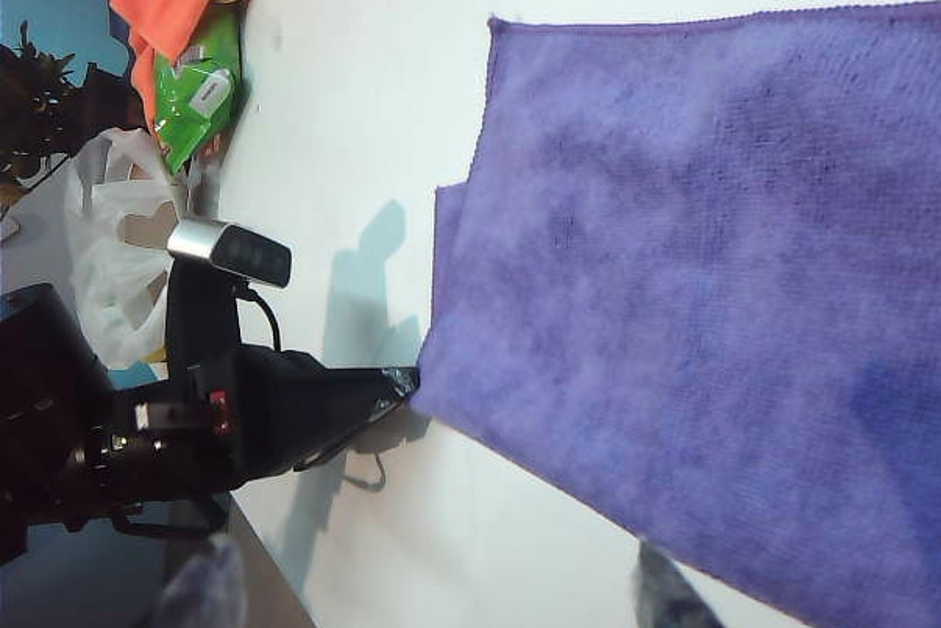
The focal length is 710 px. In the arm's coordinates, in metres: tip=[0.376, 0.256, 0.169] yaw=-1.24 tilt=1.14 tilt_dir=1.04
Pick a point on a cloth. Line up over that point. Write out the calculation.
Cloth: pixel (715, 305)
Spot straight below the gripper: (919, 505)
Gap right in the image ≈ -0.054 m
Gap up in the image ≈ 0.053 m
Image right, in the arm's axes = (cos(yaw), sin(yaw)) = (cos(-1.24), sin(-1.24)) = (0.325, -0.946)
Image up, in the arm's axes = (-sin(yaw), cos(yaw)) = (0.946, 0.325)
Move = gap right · image right + gap up · image up = -0.054 · (0.325, -0.946) + 0.053 · (0.946, 0.325) = (0.033, 0.068) m
Target = tip + move = (0.376, 0.256) + (0.033, 0.068) = (0.409, 0.324) m
Distance to move = √(0.033² + 0.068²) = 0.076 m
Lined up to begin with (within 0.02 m)? 0.076 ≥ 0.02, so no
